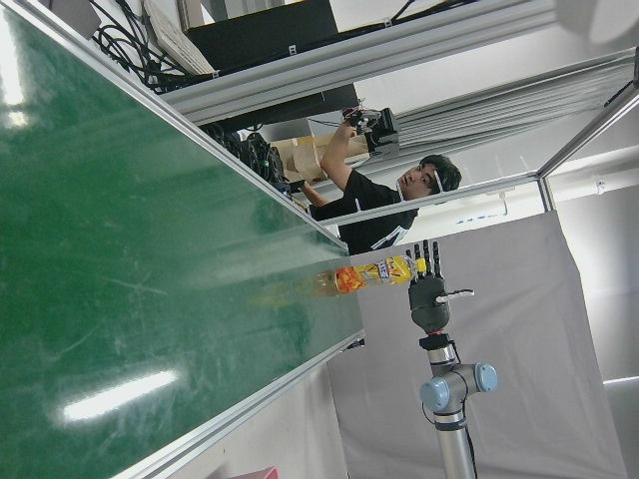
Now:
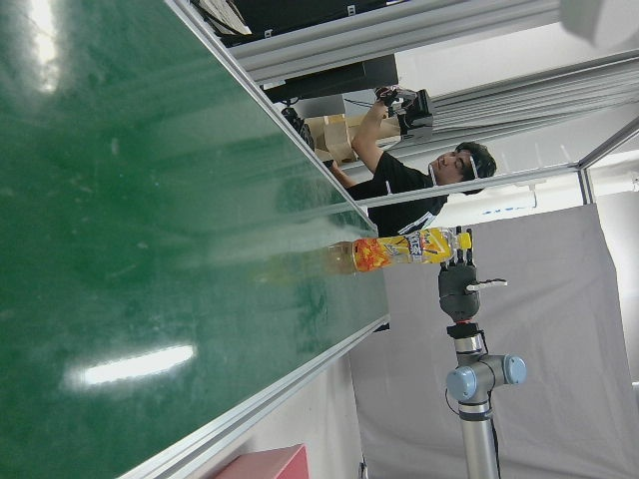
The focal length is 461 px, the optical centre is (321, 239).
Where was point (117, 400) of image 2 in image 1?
[51, 441]
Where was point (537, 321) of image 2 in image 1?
[508, 328]
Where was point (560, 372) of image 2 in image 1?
[533, 376]
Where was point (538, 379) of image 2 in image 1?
[513, 384]
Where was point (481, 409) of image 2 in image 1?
[455, 418]
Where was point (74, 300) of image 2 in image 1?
[5, 354]
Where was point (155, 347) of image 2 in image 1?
[91, 389]
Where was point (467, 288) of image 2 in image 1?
[437, 300]
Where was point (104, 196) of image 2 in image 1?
[35, 256]
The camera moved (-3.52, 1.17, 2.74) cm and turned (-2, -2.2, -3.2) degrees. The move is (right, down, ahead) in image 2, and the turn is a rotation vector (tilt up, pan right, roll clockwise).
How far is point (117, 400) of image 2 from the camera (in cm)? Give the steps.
In image 1: (51, 441)
Lens distortion: small
Corrected for the turn = (51, 441) rotated by (2, 2.2, 3.2) degrees = (68, 404)
Disparity in x = 68 - 117 = -49 px
Pixels from centre = 68 - 321 = -253 px
Depth = (focal length * move right - pixels from centre * move ahead) / disparity = (461 * (-3.52) - (-253) * 2.74) / (-49) = (-1622.72 - (-693.22)) / (-49) = -929.5 / (-49) = 19.0 cm
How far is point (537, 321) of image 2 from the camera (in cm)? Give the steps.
In image 1: (508, 328)
Lens distortion: small
Corrected for the turn = (508, 328) rotated by (2, 2.2, 3.2) degrees = (523, 324)
Disparity in x = 523 - 537 = -14 px
Pixels from centre = 523 - 321 = 202 px
Depth = (focal length * move right - pixels from centre * move ahead) / disparity = (461 * (-3.52) - 202 * 2.74) / (-14) = (-1622.72 - 553.48) / (-14) = -2176.2 / (-14) = 155.4 cm
